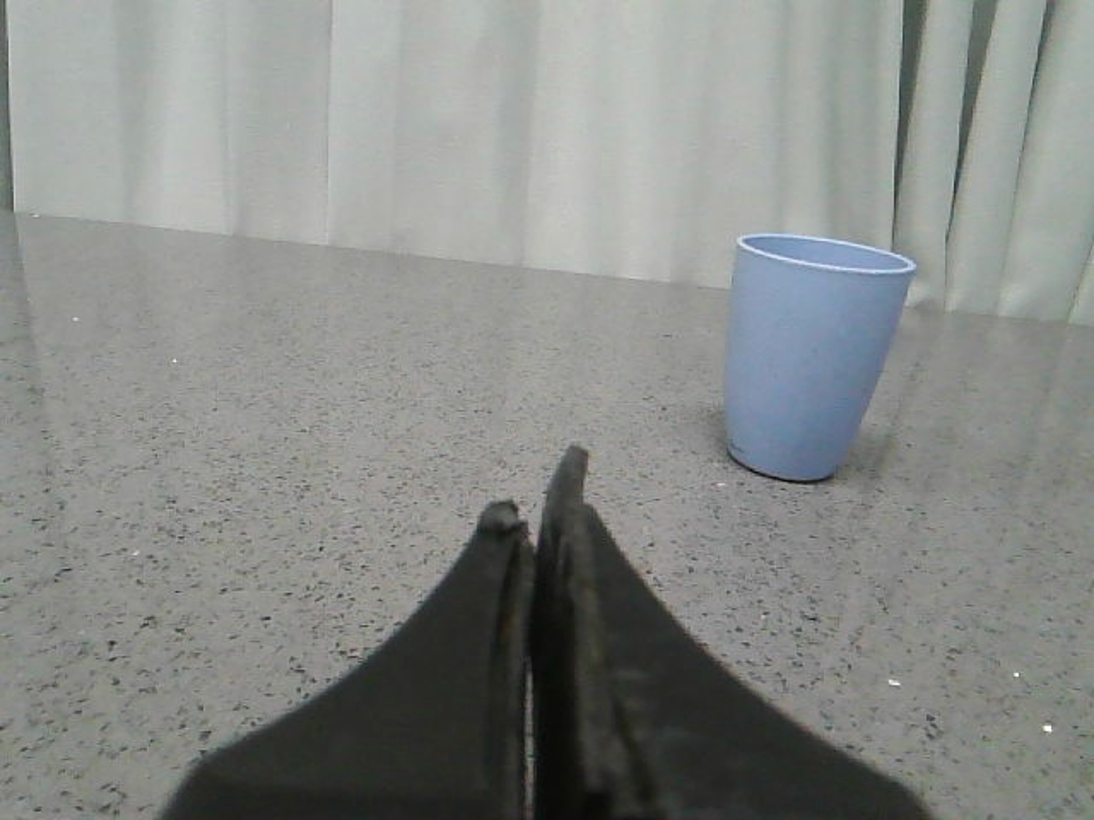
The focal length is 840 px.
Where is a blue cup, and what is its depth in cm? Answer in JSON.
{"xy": [812, 354], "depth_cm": 36.5}
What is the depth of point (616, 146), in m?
0.752
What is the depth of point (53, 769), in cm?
20.2
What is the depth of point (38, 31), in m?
0.725
